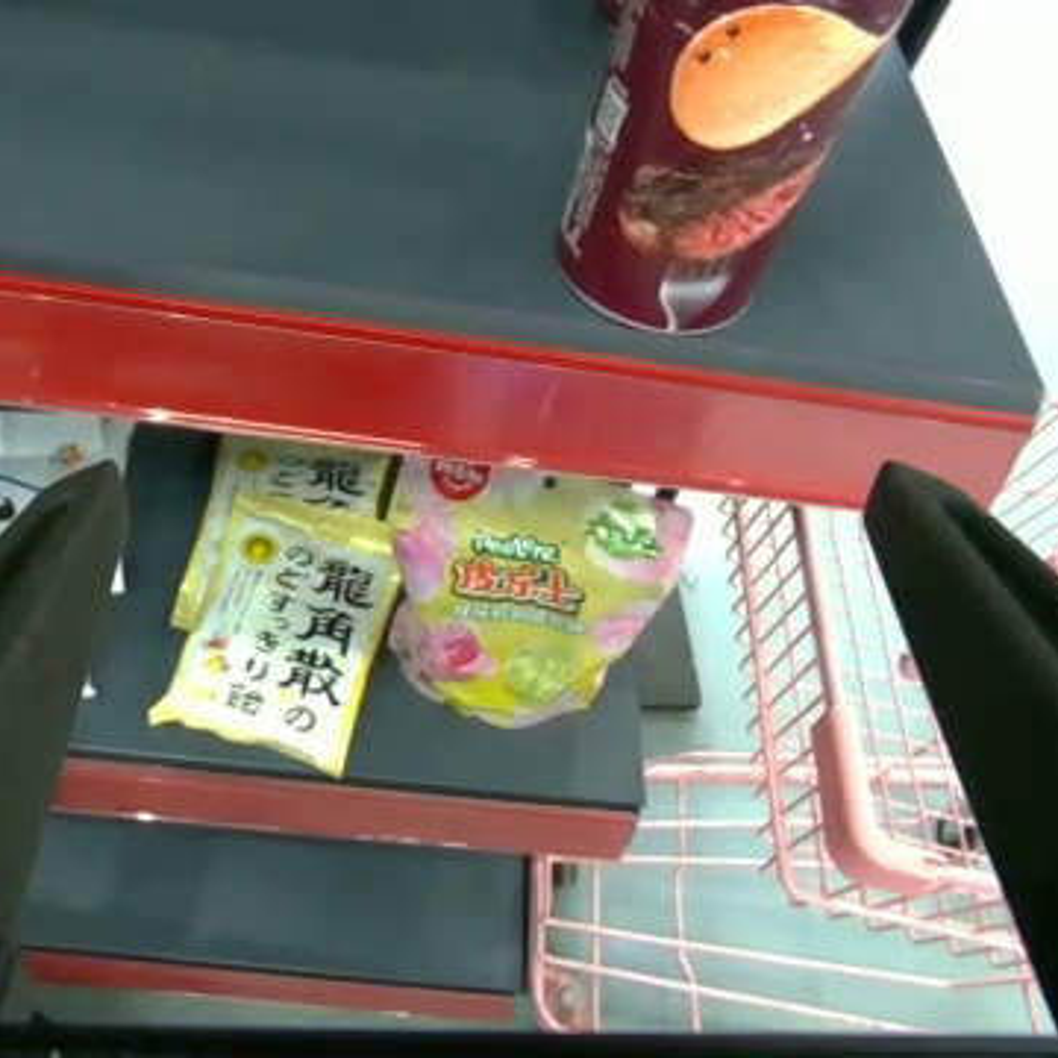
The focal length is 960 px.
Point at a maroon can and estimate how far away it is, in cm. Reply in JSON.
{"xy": [736, 72], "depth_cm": 23.3}
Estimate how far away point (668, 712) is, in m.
1.190
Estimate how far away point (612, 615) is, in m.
0.584
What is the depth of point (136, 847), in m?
0.978
